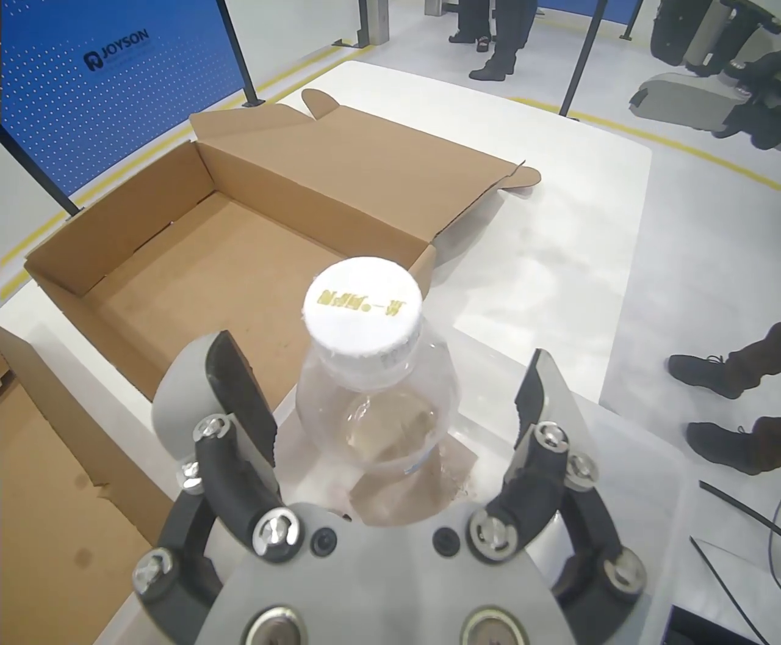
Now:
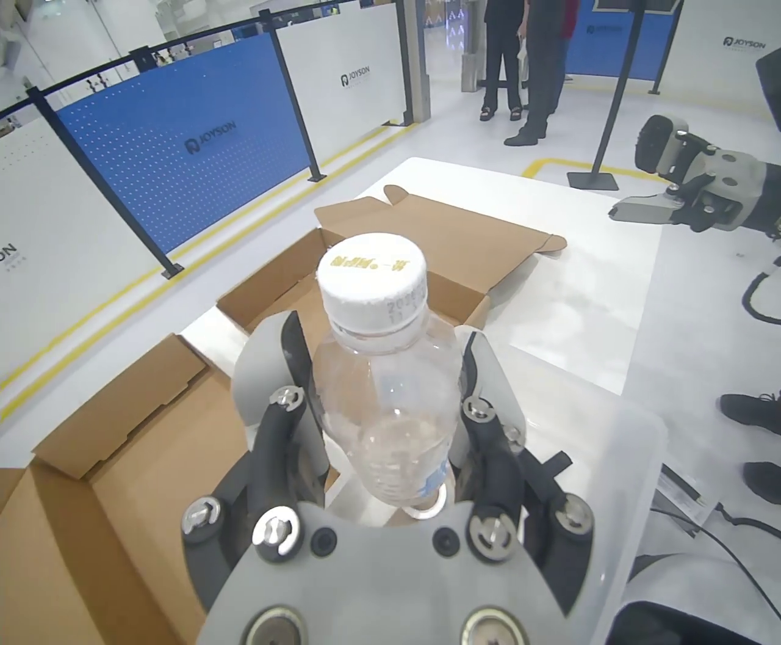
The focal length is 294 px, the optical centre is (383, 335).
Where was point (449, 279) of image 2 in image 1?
[382, 221]
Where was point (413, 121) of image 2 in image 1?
[369, 42]
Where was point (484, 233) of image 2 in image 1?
[435, 160]
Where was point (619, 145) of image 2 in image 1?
[586, 89]
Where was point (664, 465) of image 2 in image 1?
hidden
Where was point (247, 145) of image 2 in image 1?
[162, 59]
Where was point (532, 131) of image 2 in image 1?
[500, 66]
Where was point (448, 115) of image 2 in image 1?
[408, 39]
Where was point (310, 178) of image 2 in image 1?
[244, 103]
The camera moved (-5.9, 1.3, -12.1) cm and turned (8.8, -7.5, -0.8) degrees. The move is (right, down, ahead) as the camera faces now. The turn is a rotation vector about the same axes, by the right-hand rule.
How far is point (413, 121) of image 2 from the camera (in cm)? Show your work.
Same point in image 1: (369, 42)
Lens distortion: too large to triangulate
Depth ≈ 316.4 cm
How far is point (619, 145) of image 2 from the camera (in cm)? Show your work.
Same point in image 1: (586, 89)
Lens distortion: too large to triangulate
Depth ≈ 227.3 cm
